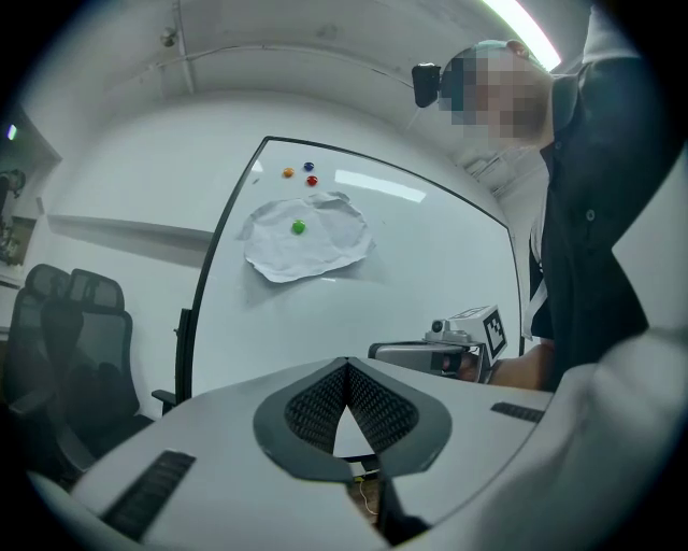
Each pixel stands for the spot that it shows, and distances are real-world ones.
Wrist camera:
Please determine how far apart pixel column 230, row 290 and pixel column 382, row 337 are.
0.356 metres.
Please determine how far apart pixel column 400, row 336 and pixel column 332, row 315 are.
0.175 metres.
Please determine how far apart pixel column 349, row 306 and pixel column 479, row 173 are.
2.487 metres.
Camera-wise, pixel column 479, row 173 or pixel column 332, row 315, which is closer?
Pixel column 332, row 315.
What's the depth to pixel column 230, row 290?
0.308 metres.
Depth of pixel column 382, row 337 from the viewer?
0.361 metres.
Give me the range from the camera to pixel column 349, row 306.
0.361 metres.
